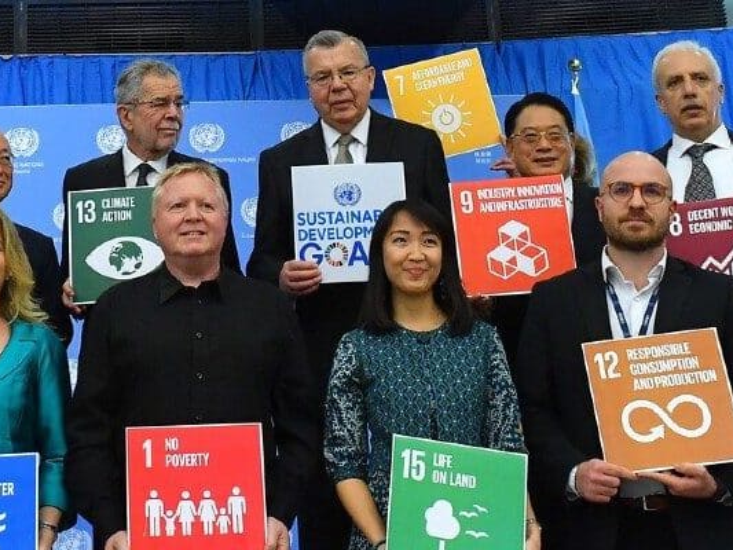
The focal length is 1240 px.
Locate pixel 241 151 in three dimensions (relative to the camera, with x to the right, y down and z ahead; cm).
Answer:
(-77, -76, 758)

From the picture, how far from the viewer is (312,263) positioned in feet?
10.9

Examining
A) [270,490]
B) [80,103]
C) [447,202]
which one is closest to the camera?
[270,490]

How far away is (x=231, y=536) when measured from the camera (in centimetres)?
254

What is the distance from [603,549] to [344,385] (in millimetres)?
688

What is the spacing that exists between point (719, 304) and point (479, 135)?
2.06m

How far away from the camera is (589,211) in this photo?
155 inches

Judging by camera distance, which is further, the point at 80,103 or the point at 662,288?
the point at 80,103

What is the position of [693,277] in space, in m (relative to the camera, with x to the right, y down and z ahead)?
(0.79, 0.01, 3.13)

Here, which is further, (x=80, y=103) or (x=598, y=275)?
(x=80, y=103)

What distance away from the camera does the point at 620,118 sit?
331 inches

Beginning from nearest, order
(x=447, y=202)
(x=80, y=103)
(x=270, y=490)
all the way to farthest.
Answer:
(x=270, y=490) → (x=447, y=202) → (x=80, y=103)

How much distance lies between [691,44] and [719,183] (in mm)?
543

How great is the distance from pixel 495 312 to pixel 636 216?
585 millimetres

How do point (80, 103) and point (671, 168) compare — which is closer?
point (671, 168)

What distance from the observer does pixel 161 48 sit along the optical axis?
838 centimetres

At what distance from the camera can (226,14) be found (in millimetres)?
8430

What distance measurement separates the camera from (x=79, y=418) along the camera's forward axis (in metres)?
2.86

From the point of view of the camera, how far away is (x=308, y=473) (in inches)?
114

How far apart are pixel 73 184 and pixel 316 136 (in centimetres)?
86

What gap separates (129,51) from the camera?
8.30 m

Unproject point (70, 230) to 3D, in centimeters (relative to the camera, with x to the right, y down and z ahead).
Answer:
(-84, -13, 345)

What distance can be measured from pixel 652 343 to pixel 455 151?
2.26 m
